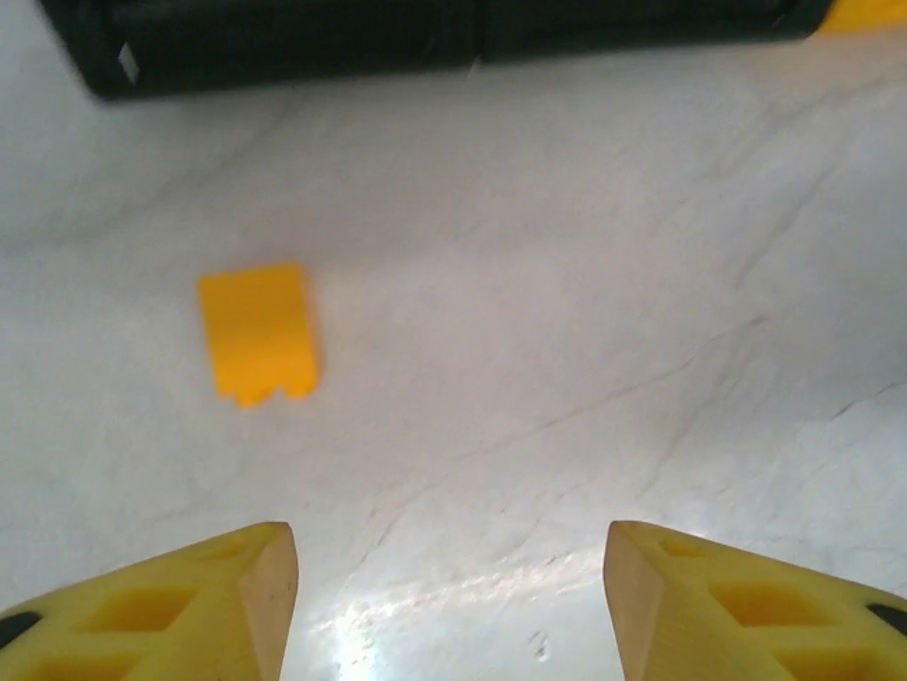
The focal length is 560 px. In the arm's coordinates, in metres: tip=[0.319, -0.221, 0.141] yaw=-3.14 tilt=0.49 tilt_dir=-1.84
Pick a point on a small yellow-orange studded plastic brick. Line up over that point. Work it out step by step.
Small yellow-orange studded plastic brick: at (258, 334)
Going straight down, the gripper lands at: (403, 439)
Offset right in the picture: about -0.047 m
Offset up in the picture: about 0.039 m
Picture right, in the arm's axes = (cos(yaw), sin(yaw)) = (cos(-3.14), sin(-3.14)) = (-1.000, -0.002)
Picture up, in the arm's axes = (-sin(yaw), cos(yaw)) = (0.002, -1.000)
Move = offset right * picture right + offset up * picture up = -0.047 * (-1.000, -0.002) + 0.039 * (0.002, -1.000) = (0.047, -0.039) m
Goal = tip + move = (0.319, -0.221) + (0.047, -0.039) = (0.366, -0.260) m
Length of the move = sqrt(0.047^2 + (-0.039)^2) = 0.061 m
Lined up already (within 0.02 m)? 0.061 >= 0.02, so no
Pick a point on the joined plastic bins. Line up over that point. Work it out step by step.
Joined plastic bins: at (427, 34)
Going straight down, the gripper lands at: (403, 439)
Offset right in the picture: about 0.005 m
Offset up in the picture: about 0.131 m
Picture right, in the arm's axes = (cos(yaw), sin(yaw)) = (cos(-3.14), sin(-3.14)) = (-1.000, -0.002)
Picture up, in the arm's axes = (-sin(yaw), cos(yaw)) = (0.002, -1.000)
Move = offset right * picture right + offset up * picture up = 0.005 * (-1.000, -0.002) + 0.131 * (0.002, -1.000) = (-0.005, -0.131) m
Goal = tip + move = (0.319, -0.221) + (-0.005, -0.131) = (0.314, -0.352) m
Length of the move = sqrt((-0.005)^2 + (-0.131)^2) = 0.131 m
Lined up already (within 0.02 m)? 0.131 >= 0.02, so no
